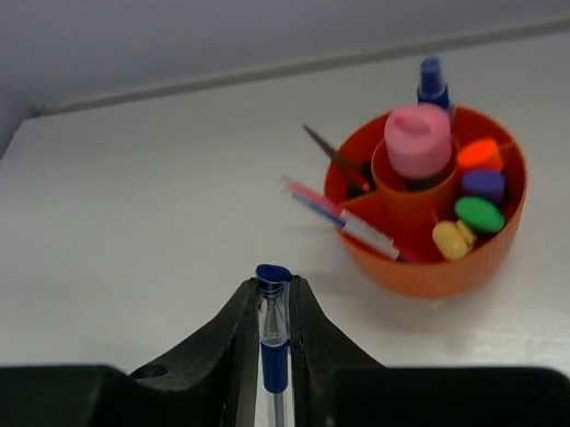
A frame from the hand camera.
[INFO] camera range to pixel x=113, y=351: 45.9 centimeters.
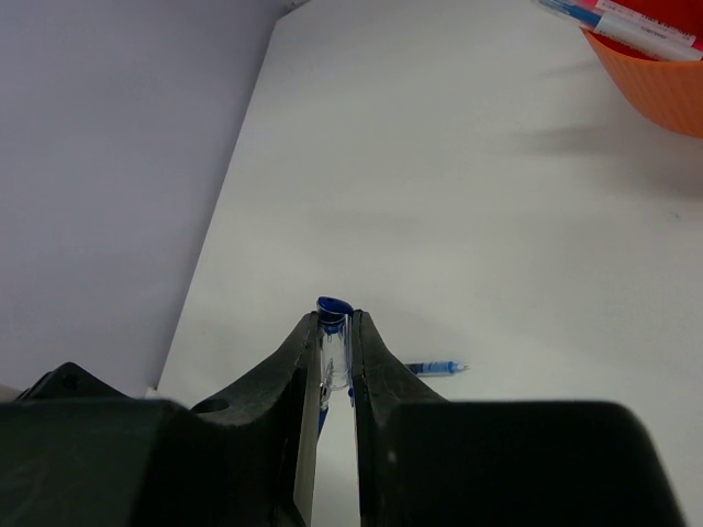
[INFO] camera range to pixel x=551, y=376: 27.0 centimeters.
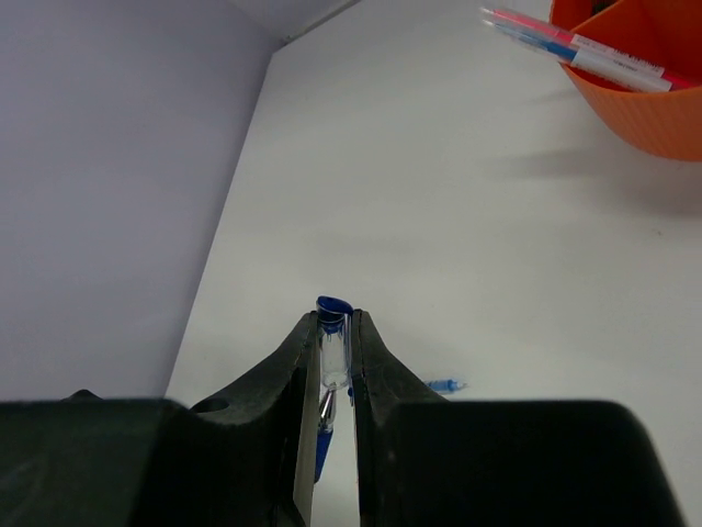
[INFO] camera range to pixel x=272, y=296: 56.4 centimeters.
